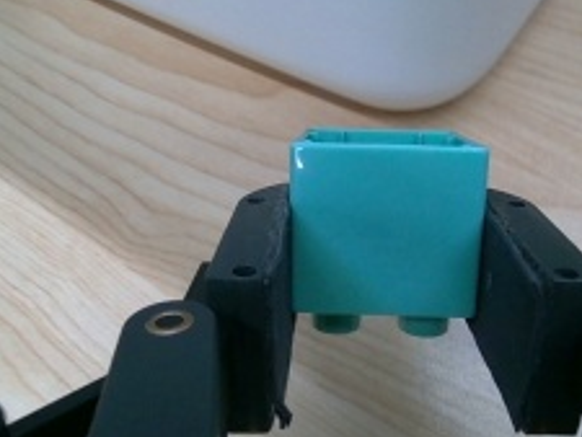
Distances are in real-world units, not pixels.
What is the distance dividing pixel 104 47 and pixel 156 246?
0.315 feet

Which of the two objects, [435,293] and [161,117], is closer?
[435,293]

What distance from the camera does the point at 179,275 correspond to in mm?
165

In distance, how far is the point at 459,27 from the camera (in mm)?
142

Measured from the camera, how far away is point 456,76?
0.16 m

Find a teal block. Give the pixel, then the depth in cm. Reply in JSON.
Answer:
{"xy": [384, 223], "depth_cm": 9.6}

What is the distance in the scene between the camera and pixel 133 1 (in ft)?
0.68

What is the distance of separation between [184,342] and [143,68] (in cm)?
16.5

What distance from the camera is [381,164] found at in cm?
9.5

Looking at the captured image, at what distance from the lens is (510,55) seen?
7.51 inches

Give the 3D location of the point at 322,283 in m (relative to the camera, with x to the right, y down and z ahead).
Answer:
(0.006, 0.011, 0.100)

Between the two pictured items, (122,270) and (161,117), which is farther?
(161,117)

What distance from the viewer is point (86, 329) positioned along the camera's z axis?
0.16 m

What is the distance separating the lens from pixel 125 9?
9.17 inches

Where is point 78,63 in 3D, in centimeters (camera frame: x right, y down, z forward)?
(-8.0, -5.9, 22.0)

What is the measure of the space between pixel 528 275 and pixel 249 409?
0.04 metres

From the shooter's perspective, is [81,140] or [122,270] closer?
[122,270]

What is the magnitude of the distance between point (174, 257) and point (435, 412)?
0.09 meters
